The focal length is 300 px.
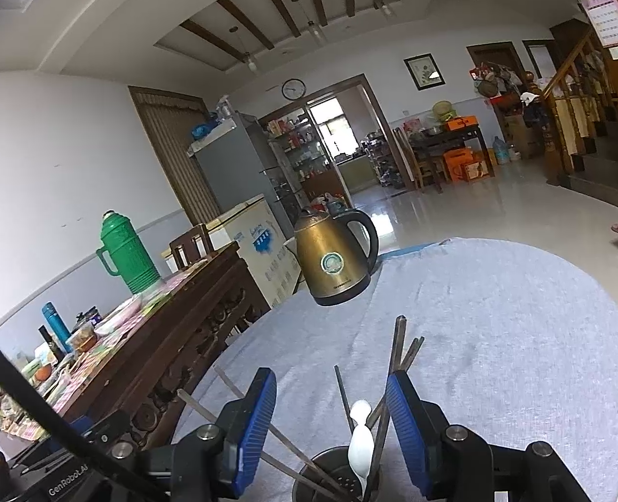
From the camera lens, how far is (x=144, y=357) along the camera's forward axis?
543 mm

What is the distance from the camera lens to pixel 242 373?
600 mm

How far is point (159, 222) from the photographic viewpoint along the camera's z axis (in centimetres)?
217.8

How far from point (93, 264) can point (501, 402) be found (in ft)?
6.342

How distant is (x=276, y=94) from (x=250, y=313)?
4.276m

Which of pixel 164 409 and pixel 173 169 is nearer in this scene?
pixel 164 409

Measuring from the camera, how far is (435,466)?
57 millimetres

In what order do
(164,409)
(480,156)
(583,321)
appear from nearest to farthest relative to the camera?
(583,321), (164,409), (480,156)

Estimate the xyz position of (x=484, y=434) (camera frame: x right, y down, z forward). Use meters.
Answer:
(0.192, 0.195, 0.240)

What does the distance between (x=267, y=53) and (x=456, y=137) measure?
2809 mm

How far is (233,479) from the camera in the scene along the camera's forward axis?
59 mm

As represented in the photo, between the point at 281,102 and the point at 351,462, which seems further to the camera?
the point at 281,102

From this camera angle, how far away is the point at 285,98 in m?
4.318

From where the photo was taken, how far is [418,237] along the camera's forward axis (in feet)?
8.291

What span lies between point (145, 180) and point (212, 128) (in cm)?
105.9

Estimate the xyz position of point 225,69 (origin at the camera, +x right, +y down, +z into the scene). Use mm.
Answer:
(-1168, -2536, 3465)

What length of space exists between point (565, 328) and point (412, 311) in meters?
0.289

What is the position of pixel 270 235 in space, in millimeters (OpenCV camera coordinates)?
(-332, -137, 2566)

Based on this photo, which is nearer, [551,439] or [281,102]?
[551,439]

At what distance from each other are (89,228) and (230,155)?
173.9 centimetres

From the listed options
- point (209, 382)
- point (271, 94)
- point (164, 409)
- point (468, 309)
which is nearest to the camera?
point (468, 309)

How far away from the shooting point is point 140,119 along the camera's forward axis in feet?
7.569

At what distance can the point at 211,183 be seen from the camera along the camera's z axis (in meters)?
3.061
